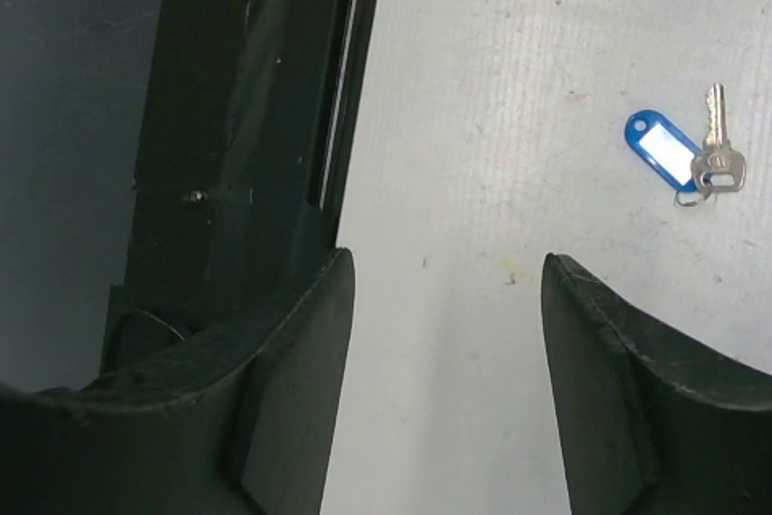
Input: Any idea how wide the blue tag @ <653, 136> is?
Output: roughly 2.2 centimeters
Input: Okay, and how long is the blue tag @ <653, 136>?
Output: roughly 4.0 centimeters
